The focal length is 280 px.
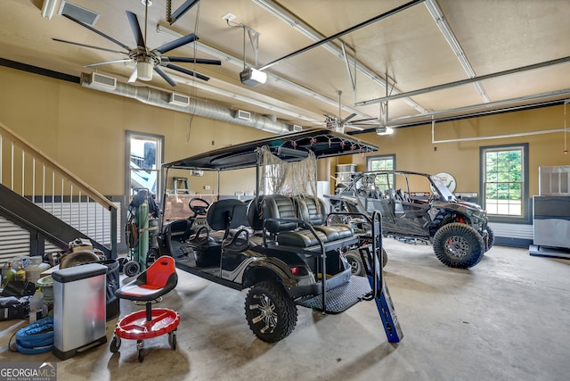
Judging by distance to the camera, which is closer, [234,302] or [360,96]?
[234,302]

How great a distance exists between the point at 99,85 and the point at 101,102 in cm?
102

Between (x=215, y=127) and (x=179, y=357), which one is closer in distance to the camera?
(x=179, y=357)

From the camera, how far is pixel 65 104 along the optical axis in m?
5.85

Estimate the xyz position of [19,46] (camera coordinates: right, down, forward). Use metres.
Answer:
(-4.44, -2.39, 4.71)

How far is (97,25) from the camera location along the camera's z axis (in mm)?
4117

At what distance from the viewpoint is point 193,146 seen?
7832 mm

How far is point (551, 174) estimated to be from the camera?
7.07m

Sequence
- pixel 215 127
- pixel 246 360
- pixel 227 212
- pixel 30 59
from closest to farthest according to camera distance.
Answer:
pixel 246 360, pixel 227 212, pixel 30 59, pixel 215 127

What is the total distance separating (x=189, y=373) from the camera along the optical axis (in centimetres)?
235

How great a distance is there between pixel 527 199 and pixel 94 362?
998 centimetres

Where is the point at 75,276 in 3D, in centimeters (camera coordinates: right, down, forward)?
(-189, 77, 254)

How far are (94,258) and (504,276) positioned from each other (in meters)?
6.61

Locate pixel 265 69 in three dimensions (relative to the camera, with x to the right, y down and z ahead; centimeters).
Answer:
(-37, -233, 543)

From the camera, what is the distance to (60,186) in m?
5.76

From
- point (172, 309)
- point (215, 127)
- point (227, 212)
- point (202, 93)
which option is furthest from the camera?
point (215, 127)

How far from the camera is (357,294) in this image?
3021mm

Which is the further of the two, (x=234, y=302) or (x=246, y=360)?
(x=234, y=302)

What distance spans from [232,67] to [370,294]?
15.4 feet

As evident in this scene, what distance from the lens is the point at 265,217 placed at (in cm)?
312

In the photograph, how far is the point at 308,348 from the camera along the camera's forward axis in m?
2.72

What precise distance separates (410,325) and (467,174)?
7.24m

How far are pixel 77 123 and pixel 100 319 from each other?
16.3 ft
